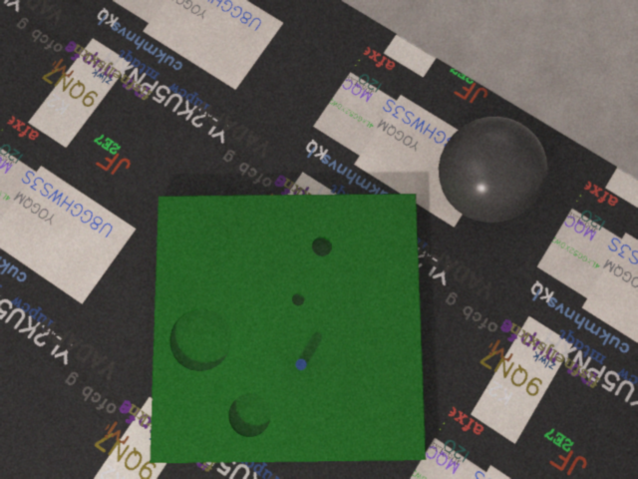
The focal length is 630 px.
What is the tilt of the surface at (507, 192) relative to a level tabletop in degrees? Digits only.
39
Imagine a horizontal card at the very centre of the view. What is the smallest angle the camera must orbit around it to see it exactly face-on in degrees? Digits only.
10
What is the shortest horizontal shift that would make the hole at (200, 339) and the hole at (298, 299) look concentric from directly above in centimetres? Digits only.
5.7
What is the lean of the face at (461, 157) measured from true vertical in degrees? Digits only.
41
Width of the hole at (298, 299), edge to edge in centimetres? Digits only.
0.7
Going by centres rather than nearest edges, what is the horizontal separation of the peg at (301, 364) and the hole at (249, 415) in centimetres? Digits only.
3.8
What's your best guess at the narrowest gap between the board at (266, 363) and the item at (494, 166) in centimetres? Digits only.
1.5
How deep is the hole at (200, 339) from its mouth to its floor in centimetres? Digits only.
0.3
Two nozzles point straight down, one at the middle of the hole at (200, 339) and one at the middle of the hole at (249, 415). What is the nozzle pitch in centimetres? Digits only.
4.8
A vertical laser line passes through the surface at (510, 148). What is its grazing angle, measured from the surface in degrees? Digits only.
81
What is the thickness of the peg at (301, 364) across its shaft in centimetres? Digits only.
0.6
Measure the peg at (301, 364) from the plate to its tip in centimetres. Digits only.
1.0
